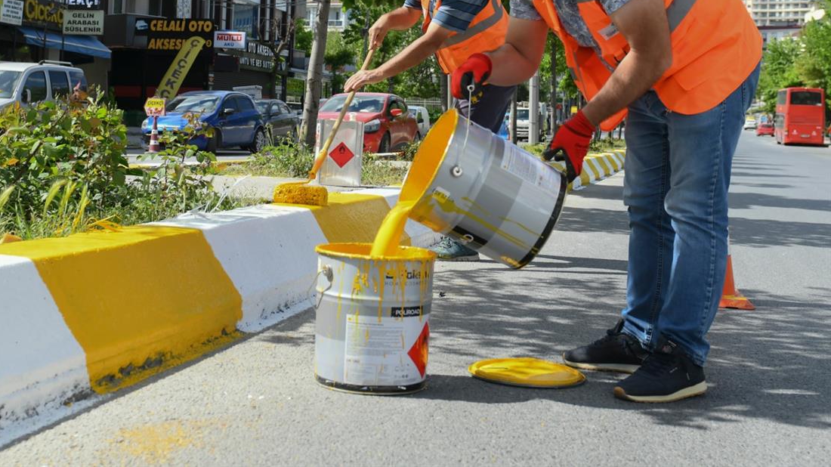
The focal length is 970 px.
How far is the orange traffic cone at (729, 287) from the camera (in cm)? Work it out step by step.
Opposite edges: (731, 254), (722, 308)
Real span ≈ 32.5 cm
Span in pixels = √((731 - 722)² + (308 - 254)²) = 55 px
Distance = focal length · real span / span in pixels = 970 · 32.5 / 55 = 573.2 cm
